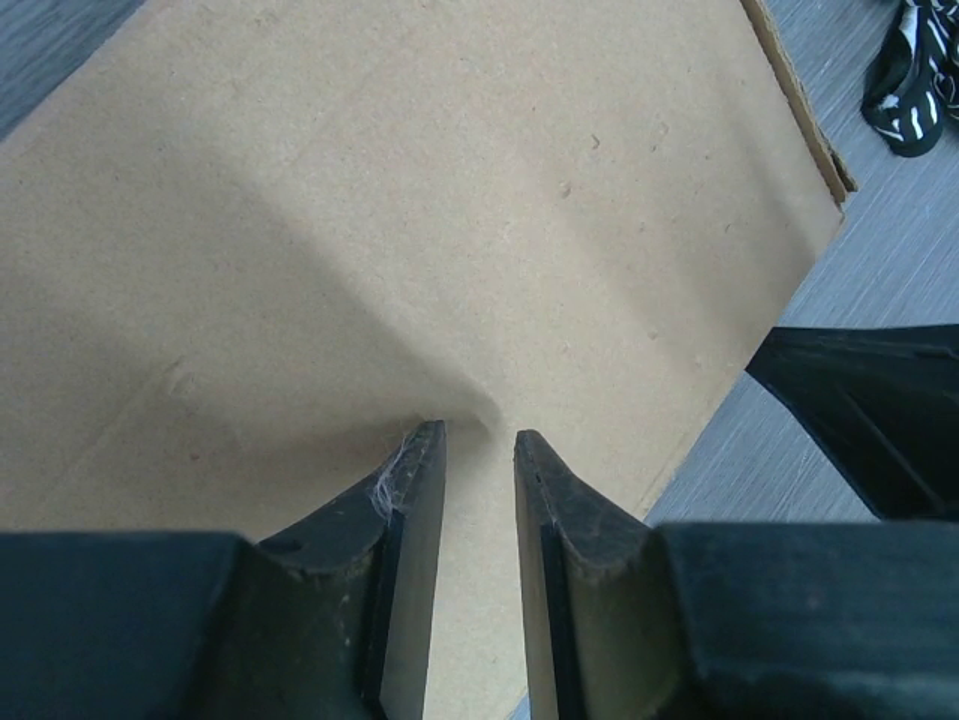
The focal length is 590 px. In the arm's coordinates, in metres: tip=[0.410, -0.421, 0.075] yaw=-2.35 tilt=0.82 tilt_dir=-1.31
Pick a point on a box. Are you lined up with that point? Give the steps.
Box: at (304, 228)
Going straight down, the gripper lands at: (464, 425)
Error right in the image ≈ -0.039 m
Error up in the image ≈ 0.049 m
Image right, in the arm's axes = (cos(yaw), sin(yaw)) = (cos(-2.35), sin(-2.35)) = (-0.703, -0.711)
Image up, in the arm's axes = (-sin(yaw), cos(yaw)) = (0.711, -0.703)
Move = error right * image right + error up * image up = -0.039 * (-0.703, -0.711) + 0.049 * (0.711, -0.703) = (0.062, -0.007) m
New position = tip + move = (0.410, -0.421) + (0.062, -0.007) = (0.472, -0.428) m
Distance to move = sqrt(0.062^2 + (-0.007)^2) = 0.062 m
Lined up (within 0.02 m)? 0.062 >= 0.02, so no
